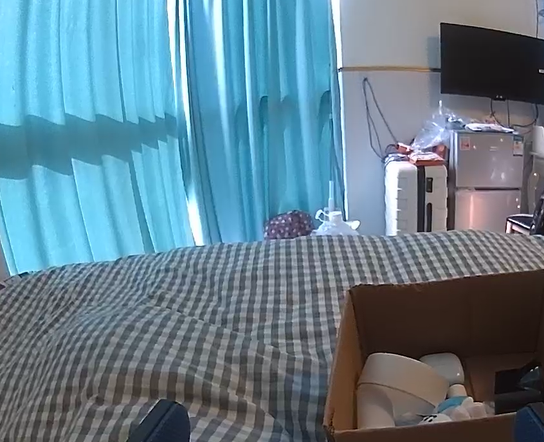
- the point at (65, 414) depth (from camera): 0.351 meters
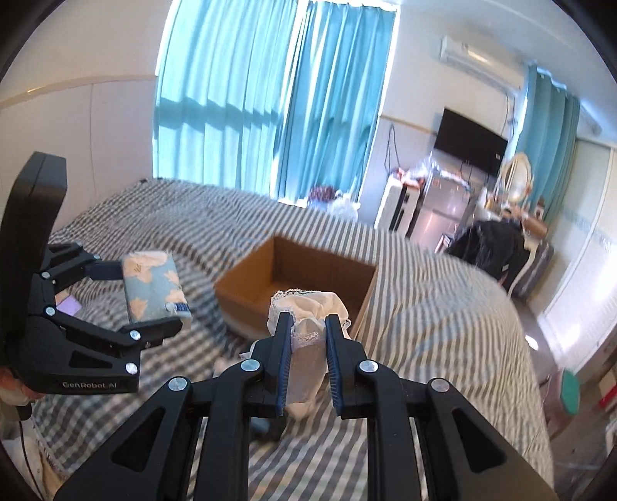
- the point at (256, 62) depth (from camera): 1.283 meters
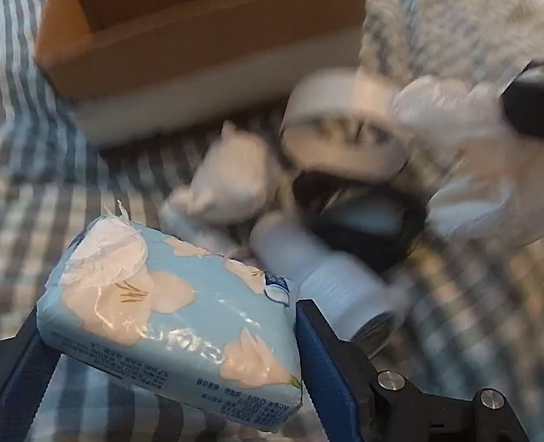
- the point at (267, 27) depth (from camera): 0.216 meters
